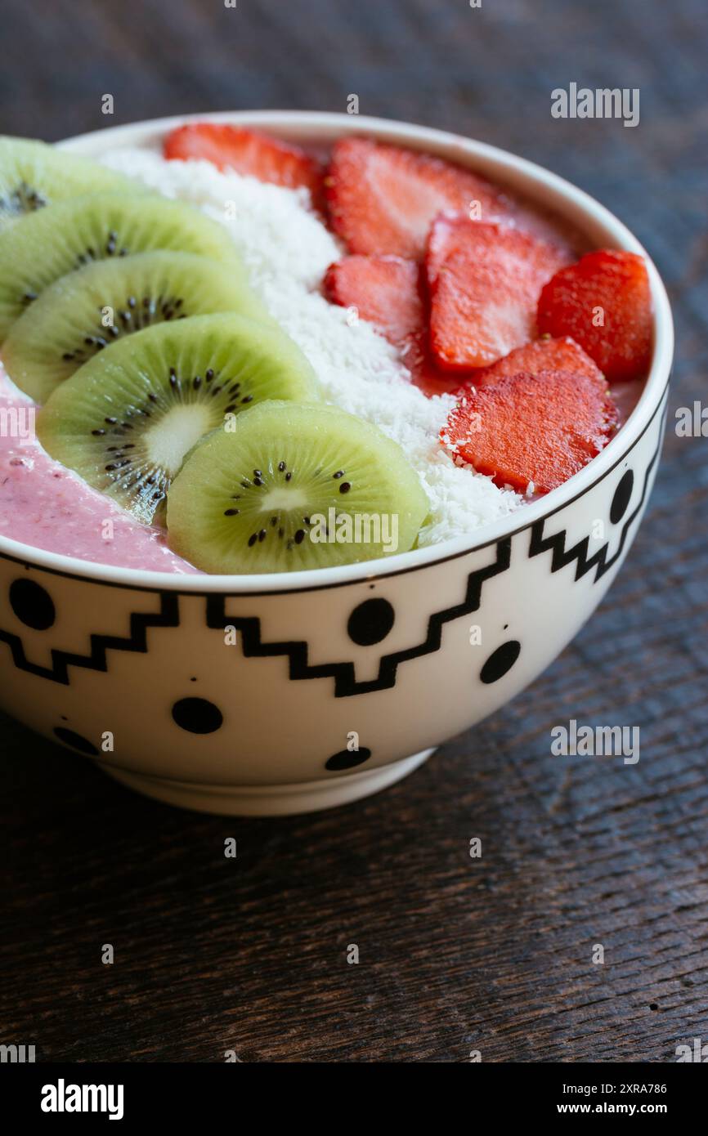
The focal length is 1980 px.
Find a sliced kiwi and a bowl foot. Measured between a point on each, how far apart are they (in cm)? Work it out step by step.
Sliced kiwi: pixel (166, 401), depth ~ 35.6 cm
Bowl foot: pixel (271, 792), depth ~ 36.1 cm
Offset across the image ~ 7.3 cm
Depth offset = 36.1 - 35.6 = 0.5 cm
Total distance = sqrt(offset across the image**2 + depth offset**2) = sqrt(7.3**2 + 0.5**2) = 7.3 cm
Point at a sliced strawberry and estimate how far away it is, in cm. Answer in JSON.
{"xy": [398, 197], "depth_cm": 40.8}
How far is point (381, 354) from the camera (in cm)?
36.9
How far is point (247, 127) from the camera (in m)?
0.42
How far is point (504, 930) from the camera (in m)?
0.35
